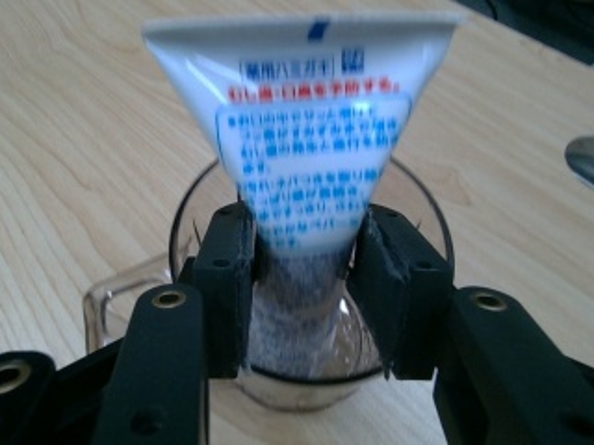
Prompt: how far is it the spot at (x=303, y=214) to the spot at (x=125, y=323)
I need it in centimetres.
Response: 16 cm or so.

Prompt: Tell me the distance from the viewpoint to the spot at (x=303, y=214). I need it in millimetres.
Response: That's 76 mm.

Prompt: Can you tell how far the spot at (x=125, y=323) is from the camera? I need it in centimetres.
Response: 19 cm or so.

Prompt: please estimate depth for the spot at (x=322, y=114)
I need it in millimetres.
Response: Maybe 69 mm.

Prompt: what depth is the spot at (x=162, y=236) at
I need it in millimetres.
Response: I'd estimate 221 mm.

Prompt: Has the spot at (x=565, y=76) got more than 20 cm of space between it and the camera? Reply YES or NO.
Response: YES

